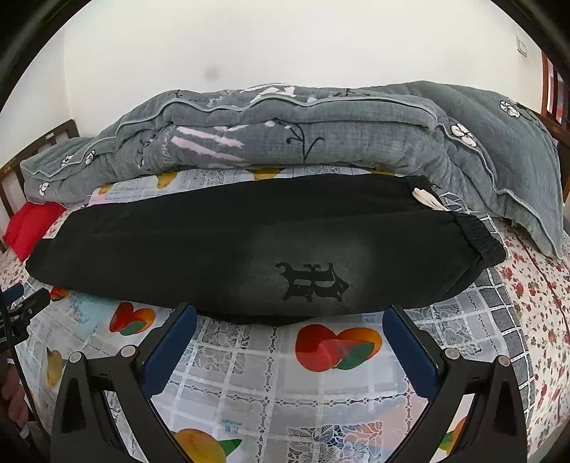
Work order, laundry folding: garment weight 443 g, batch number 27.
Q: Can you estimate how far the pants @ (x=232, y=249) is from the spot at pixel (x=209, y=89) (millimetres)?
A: 627
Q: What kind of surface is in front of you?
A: A bed with a patterned sheet
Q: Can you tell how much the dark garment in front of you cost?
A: No, I can't tell what the garment cost from this photo.
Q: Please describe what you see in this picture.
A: A black garment with a gothic-style logo lies spread out on a bed with a fruit-print sheet, with a bunched grey blanket behind it and dark gripper jaws in the foreground.
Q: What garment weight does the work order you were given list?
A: The work order lists a garment weight of 443 g.
